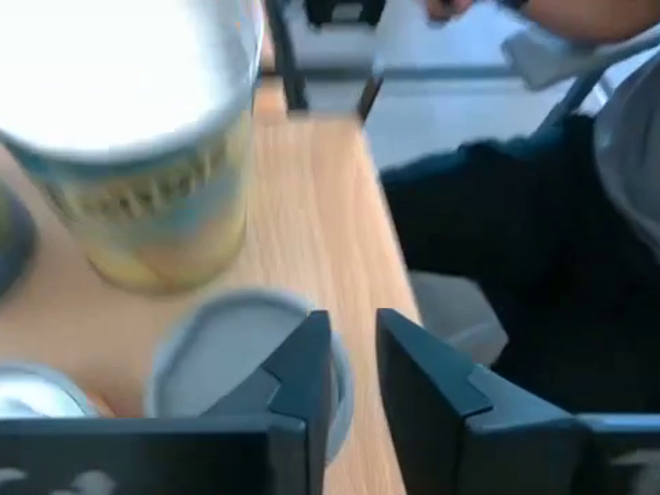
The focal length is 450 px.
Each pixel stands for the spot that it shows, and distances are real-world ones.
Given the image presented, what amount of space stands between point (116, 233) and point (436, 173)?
323mm

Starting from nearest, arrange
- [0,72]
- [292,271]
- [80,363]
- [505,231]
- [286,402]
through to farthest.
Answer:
[286,402]
[0,72]
[80,363]
[292,271]
[505,231]

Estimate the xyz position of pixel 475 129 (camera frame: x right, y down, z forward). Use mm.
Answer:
(420, -342, 1315)

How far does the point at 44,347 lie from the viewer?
0.488ft

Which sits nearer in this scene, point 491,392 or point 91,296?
point 491,392

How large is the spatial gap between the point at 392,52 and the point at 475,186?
112.2 cm

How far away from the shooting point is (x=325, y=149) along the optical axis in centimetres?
20.6

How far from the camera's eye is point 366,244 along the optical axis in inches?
7.48

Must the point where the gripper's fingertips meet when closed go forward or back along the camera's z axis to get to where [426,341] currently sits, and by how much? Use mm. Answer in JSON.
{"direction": "back", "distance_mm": 23}

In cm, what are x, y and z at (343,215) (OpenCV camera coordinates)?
(0.5, -1.4, 19.3)

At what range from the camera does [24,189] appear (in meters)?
0.169

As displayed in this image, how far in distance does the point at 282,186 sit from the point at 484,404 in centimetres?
14.6

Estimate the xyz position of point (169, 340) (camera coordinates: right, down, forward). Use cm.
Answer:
(-4.8, 2.8, 13.2)

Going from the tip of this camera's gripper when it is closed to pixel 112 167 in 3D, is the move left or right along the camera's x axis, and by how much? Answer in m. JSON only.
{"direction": "left", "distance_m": 0.049}

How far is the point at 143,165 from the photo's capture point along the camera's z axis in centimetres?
9.0

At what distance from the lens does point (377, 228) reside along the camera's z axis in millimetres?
194

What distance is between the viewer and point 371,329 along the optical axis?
0.175 m

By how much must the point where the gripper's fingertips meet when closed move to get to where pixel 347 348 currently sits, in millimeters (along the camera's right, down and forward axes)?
(1, 18, 61)

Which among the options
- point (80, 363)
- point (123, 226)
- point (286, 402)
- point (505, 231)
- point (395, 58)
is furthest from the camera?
point (395, 58)

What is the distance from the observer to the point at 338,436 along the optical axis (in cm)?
13.3

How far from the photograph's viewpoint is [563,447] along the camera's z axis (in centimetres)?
4.0

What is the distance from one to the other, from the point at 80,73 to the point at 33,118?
13 millimetres

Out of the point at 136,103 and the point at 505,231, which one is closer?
the point at 136,103

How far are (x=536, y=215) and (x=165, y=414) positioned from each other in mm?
355

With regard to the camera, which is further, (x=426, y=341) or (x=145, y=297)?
(x=145, y=297)

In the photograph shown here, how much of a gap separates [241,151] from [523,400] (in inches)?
3.46

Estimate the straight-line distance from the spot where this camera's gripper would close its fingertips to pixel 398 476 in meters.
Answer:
0.079
